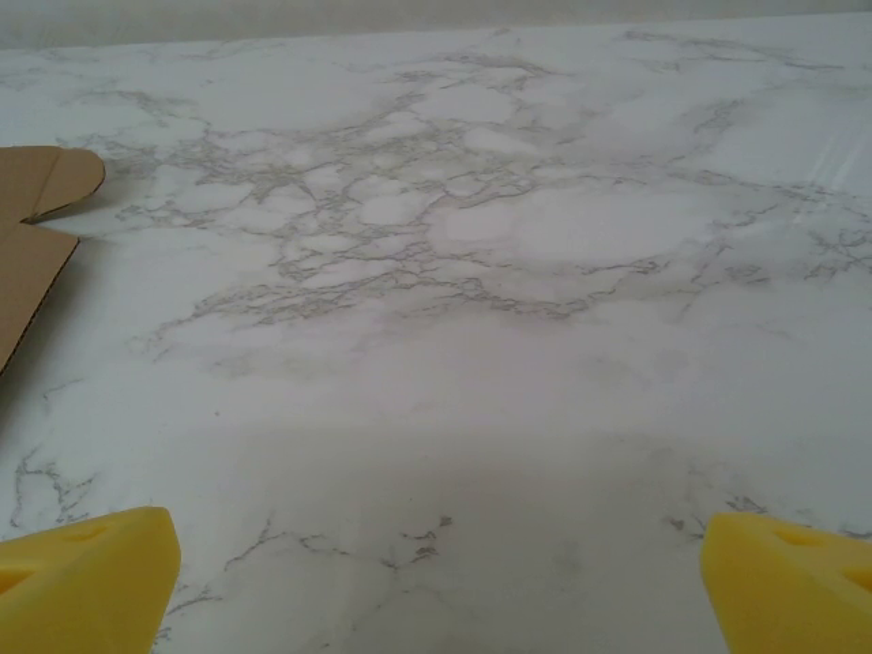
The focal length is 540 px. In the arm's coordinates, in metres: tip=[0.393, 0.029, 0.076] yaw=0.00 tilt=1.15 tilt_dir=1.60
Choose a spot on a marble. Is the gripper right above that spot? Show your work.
Marble: at (440, 319)
Spot straight below the gripper: (457, 626)
Gap right in the image: about -0.004 m
Gap up in the image: about 0.106 m
Image right, in the arm's axes = (cos(yaw), sin(yaw)) = (cos(0.00), sin(0.00)) = (1.000, 0.000)
Image up, in the arm's axes = (-sin(yaw), cos(yaw)) = (0.000, 1.000)
Move = gap right * image right + gap up * image up = -0.004 * (1.000, 0.000) + 0.106 * (0.000, 1.000) = (-0.004, 0.106) m
Target = tip + move = (0.393, 0.029) + (-0.004, 0.106) = (0.389, 0.135) m
Distance to move = sqrt((-0.004)^2 + 0.106^2) = 0.106 m
Lined up (within 0.02 m)? 0.106 >= 0.02, so no
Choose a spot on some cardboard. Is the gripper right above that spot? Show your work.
Cardboard: at (44, 177)
Spot straight below the gripper: (457, 626)
Gap right in the image: about -0.201 m
Gap up in the image: about 0.197 m
Image right, in the arm's axes = (cos(yaw), sin(yaw)) = (cos(0.00), sin(0.00)) = (1.000, 0.000)
Image up, in the arm's axes = (-sin(yaw), cos(yaw)) = (0.000, 1.000)
Move = gap right * image right + gap up * image up = -0.201 * (1.000, 0.000) + 0.197 * (0.000, 1.000) = (-0.201, 0.197) m
Target = tip + move = (0.393, 0.029) + (-0.201, 0.197) = (0.192, 0.226) m
Distance to move = sqrt((-0.201)^2 + 0.197^2) = 0.281 m
Lined up (within 0.02 m)? 0.281 >= 0.02, so no
